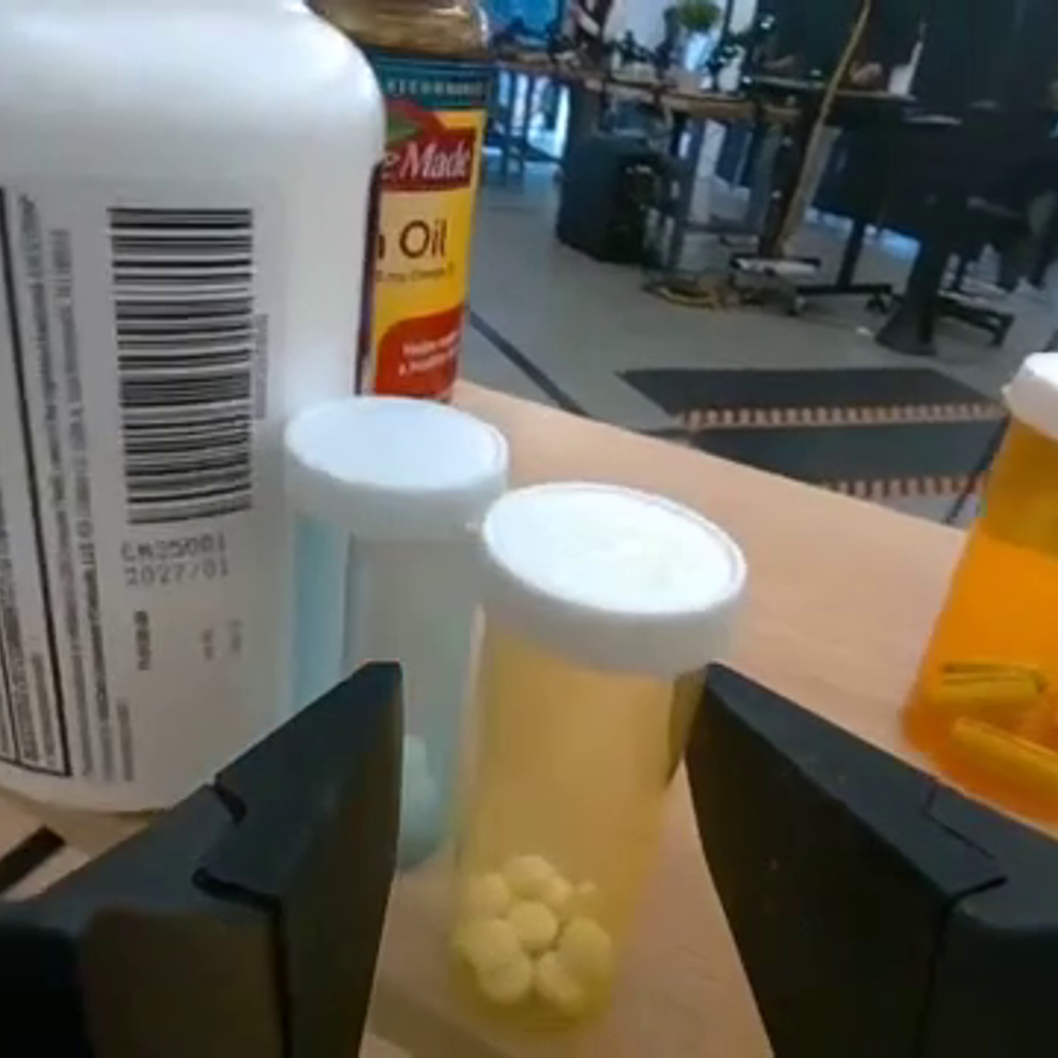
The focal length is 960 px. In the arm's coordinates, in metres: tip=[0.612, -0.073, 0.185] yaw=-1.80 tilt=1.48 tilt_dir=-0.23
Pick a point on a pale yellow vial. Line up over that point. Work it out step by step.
Pale yellow vial: pixel (592, 733)
Spot straight below the gripper: (516, 937)
Gap right in the image ≈ 0.001 m
Gap up in the image ≈ -0.014 m, ignoring height (the point only appears above the landing spot because of the viewpoint)
Image right, in the arm's axes = (cos(yaw), sin(yaw)) = (cos(-1.80), sin(-1.80)) = (-0.227, -0.974)
Image up, in the arm's axes = (-sin(yaw), cos(yaw)) = (0.974, -0.227)
Move = gap right × image right + gap up × image up = 0.001 × (-0.227, -0.974) + (-0.014) × (0.974, -0.227) = (-0.014, 0.002) m
New position = tip + move = (0.612, -0.073) + (-0.014, 0.002) = (0.598, -0.071) m
Distance to move = √((-0.014)² + 0.002²) = 0.014 m
Lined up already (within 0.02 m)? 0.014 < 0.02, so yes
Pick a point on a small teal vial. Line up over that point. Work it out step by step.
Small teal vial: pixel (383, 589)
Spot straight below the gripper: (516, 937)
Gap right in the image ≈ -0.021 m
Gap up in the image ≈ 0.005 m
Image right, in the arm's axes = (cos(yaw), sin(yaw)) = (cos(-1.80), sin(-1.80)) = (-0.227, -0.974)
Image up, in the arm's axes = (-sin(yaw), cos(yaw)) = (0.974, -0.227)
Move = gap right × image right + gap up × image up = -0.021 × (-0.227, -0.974) + 0.005 × (0.974, -0.227) = (0.010, 0.019) m
New position = tip + move = (0.612, -0.073) + (0.010, 0.019) = (0.622, -0.054) m
Distance to move = √(0.010² + 0.019²) = 0.021 m
Lined up already (within 0.02 m)? 0.021 ≥ 0.02, so no
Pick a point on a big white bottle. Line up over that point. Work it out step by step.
Big white bottle: pixel (104, 351)
Spot straight below the gripper: (516, 937)
Gap right in the image ≈ -0.052 m
Gap up in the image ≈ 0.009 m
Image right, in the arm's axes = (cos(yaw), sin(yaw)) = (cos(-1.80), sin(-1.80)) = (-0.227, -0.974)
Image up, in the arm's axes = (-sin(yaw), cos(yaw)) = (0.974, -0.227)
Move = gap right × image right + gap up × image up = -0.052 × (-0.227, -0.974) + 0.009 × (0.974, -0.227) = (0.021, 0.049) m
New position = tip + move = (0.612, -0.073) + (0.021, 0.049) = (0.633, -0.024) m
Distance to move = √(0.021² + 0.049²) = 0.053 m
Lined up already (within 0.02 m)? 0.053 ≥ 0.02, so no
